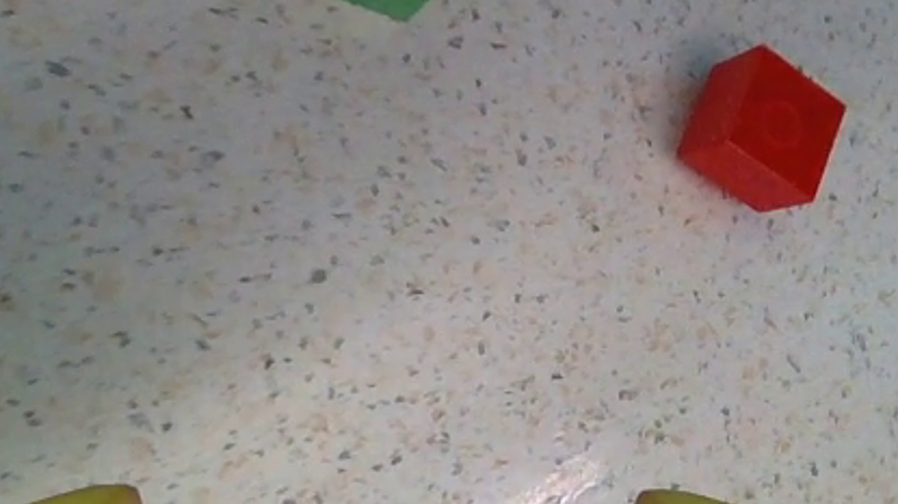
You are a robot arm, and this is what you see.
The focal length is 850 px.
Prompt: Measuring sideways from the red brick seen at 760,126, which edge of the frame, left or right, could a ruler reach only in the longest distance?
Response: left

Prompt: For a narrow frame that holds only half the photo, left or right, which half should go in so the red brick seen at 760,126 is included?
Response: right

